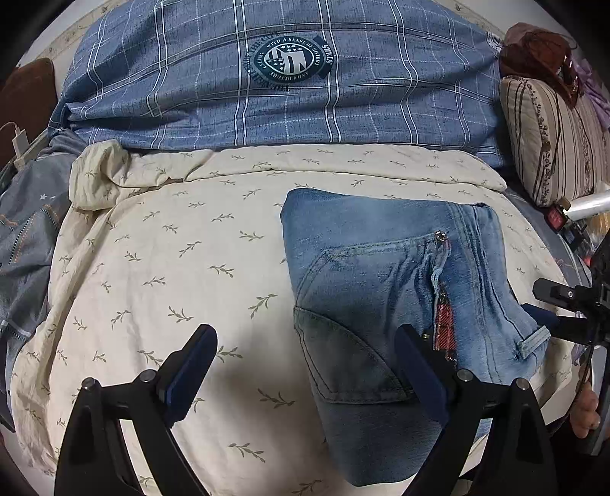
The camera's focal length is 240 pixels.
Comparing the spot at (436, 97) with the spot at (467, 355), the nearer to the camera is the spot at (467, 355).
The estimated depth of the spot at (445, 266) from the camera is 0.142 m.
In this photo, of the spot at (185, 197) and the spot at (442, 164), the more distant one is the spot at (442, 164).
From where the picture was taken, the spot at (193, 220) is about 0.248 m away.
